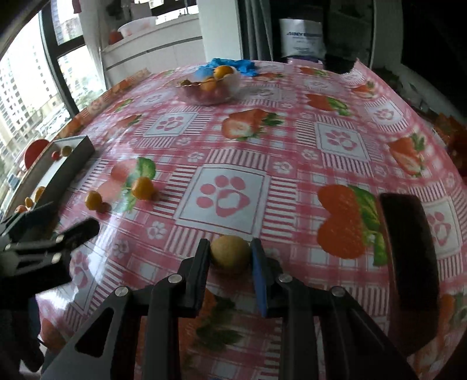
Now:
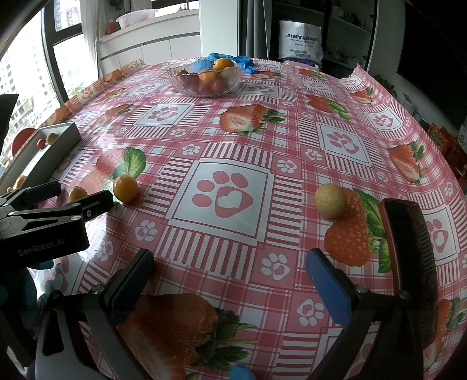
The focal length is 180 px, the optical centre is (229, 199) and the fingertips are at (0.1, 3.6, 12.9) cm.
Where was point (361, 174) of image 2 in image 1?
[358, 170]
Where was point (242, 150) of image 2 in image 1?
[241, 154]
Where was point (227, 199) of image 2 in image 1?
[226, 200]
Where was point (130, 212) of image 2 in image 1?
[143, 215]
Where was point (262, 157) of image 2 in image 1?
[260, 161]
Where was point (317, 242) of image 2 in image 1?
[309, 236]
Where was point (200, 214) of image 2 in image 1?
[203, 214]
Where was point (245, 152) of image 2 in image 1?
[243, 156]
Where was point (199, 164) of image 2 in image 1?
[202, 170]
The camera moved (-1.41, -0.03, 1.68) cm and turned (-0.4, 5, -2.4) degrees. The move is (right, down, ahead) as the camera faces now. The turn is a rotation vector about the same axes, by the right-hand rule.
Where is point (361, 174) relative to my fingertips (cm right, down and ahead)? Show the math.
In image 1: (358, 170)
Lens distortion: too large to triangulate
Estimated depth ≈ 15.8 cm
Right of the camera ≈ 14.7 cm
Down from the camera ≈ -2.9 cm
Offset = (right, down, depth) - fingertips = (14.7, -2.9, 15.8) - (0.1, 3.6, 12.9) = (14.6, -6.5, 2.9) cm
Between the fingers? no
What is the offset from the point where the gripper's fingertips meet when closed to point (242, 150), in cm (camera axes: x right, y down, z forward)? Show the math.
In image 1: (241, 154)
Lens distortion: small
Without the rotation = (241, 154) rotated by (0.4, -5, 2.4) degrees = (227, 153)
Parallax in x = 227 - 242 = -15 px
Pixels from centre = 227 - 229 = -2 px
Depth = (focal length * move right - pixels from centre * move ahead) / parallax = (180 * (-1.41) - (-2) * 1.68) / (-15) = (-253.8 - (-3.36)) / (-15) = -250.44 / (-15) = 16.7 cm
Right of the camera ≈ 1.3 cm
Down from the camera ≈ -4.8 cm
Offset = (right, down, depth) - fingertips = (1.3, -4.8, 16.7) - (0.1, 3.6, 12.9) = (1.2, -8.4, 3.8) cm
Between the fingers? no
